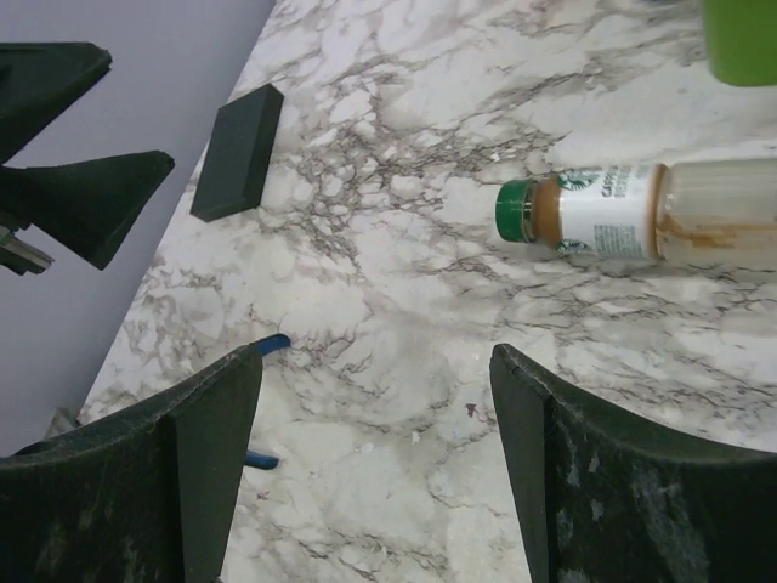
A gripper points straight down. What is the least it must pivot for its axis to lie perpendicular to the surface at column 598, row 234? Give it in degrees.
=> 53
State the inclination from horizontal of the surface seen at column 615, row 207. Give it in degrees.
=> 23
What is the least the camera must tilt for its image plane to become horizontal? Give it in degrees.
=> 41
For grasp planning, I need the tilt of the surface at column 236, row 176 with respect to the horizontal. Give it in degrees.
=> 2
